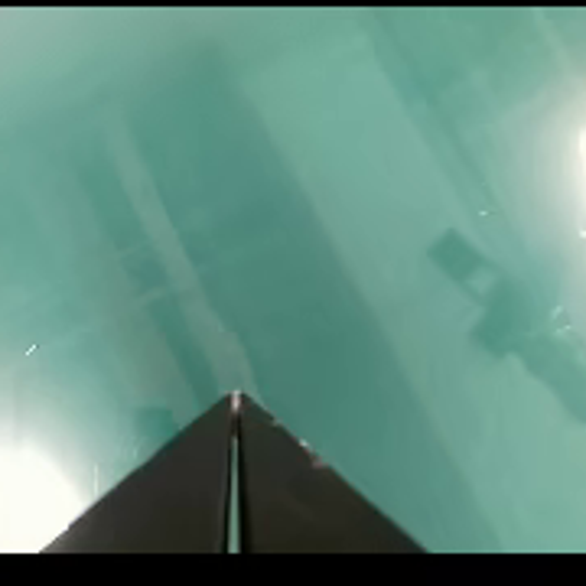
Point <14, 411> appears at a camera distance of 421 mm.
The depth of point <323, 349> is 447 mm.
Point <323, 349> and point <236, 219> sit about 92 mm from each other.
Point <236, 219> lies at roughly 460 mm from the camera.
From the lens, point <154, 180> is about 462 mm away.
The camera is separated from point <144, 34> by 479 mm.
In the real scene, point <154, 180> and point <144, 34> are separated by 95 mm, point to point.
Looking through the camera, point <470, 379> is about 450 mm away.
